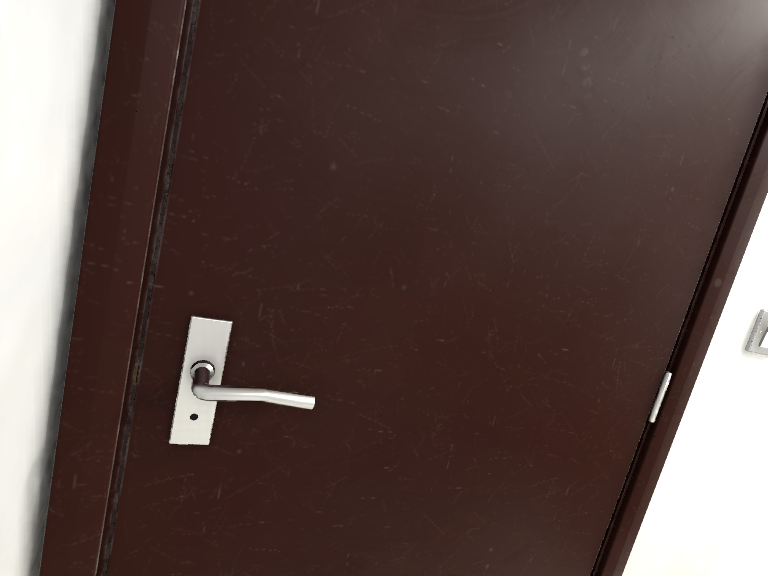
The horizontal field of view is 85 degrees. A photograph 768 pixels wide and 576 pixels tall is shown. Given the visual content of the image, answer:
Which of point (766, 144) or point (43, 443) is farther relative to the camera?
point (766, 144)

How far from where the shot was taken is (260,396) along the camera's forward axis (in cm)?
42.6

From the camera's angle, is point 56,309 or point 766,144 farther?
point 766,144

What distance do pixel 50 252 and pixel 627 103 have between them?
67.8 cm

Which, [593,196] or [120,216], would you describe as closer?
[120,216]

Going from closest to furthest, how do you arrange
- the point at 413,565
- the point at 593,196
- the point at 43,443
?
the point at 43,443 < the point at 593,196 < the point at 413,565

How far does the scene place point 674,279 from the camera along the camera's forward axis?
0.670 m

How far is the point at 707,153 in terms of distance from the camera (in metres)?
0.632

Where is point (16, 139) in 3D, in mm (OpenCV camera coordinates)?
(-232, -94, 267)

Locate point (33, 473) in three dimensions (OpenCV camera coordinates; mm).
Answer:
(-339, 179, 408)

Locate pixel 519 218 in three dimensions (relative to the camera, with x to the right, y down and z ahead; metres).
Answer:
(0.178, -0.091, 0.552)

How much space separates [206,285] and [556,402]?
528 millimetres

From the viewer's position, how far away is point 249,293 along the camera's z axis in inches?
18.24

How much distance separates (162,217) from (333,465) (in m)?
0.362

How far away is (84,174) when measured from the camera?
0.395m

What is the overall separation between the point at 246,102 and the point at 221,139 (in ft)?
0.146

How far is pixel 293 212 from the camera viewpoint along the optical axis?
0.459 metres

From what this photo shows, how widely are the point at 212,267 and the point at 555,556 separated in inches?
29.15

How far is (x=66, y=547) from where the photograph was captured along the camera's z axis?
446 mm

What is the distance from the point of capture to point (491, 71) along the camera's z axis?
1.622 feet

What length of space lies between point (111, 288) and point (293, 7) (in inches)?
12.83

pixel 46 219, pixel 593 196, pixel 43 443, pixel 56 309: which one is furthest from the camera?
pixel 593 196

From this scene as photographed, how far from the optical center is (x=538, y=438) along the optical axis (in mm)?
654
